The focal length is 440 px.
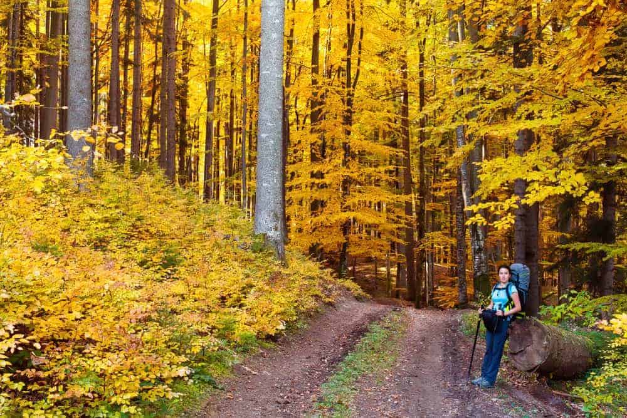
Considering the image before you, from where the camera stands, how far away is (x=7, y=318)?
349cm

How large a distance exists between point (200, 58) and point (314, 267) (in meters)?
15.6

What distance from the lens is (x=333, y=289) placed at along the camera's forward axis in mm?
16172

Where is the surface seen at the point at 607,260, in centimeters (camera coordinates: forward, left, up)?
(1142, -769, -134)

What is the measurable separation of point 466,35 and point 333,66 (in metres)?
7.20

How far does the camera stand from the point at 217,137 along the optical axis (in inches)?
1293

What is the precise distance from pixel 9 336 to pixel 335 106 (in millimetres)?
16543

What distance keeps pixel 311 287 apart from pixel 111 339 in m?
8.60

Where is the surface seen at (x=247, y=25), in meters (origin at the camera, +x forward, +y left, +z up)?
(18.50, 2.77, 7.77)

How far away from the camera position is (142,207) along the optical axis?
1124 cm

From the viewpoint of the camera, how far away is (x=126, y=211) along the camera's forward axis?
10.6 m

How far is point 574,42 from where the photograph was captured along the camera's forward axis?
6602 mm

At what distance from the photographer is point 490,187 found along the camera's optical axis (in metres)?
8.78

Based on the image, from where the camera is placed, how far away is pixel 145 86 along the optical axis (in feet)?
95.3

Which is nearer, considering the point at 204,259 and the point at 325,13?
the point at 204,259

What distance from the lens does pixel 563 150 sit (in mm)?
9930

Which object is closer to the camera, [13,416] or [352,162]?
[13,416]

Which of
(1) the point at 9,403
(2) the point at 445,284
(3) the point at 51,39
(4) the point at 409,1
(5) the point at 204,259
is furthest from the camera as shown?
(2) the point at 445,284

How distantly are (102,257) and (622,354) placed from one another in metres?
8.39

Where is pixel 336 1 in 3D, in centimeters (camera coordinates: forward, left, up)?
(1883, -99, 893)

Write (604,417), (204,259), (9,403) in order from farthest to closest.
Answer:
1. (204,259)
2. (604,417)
3. (9,403)

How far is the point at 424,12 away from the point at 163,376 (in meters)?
17.1

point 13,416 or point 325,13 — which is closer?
point 13,416
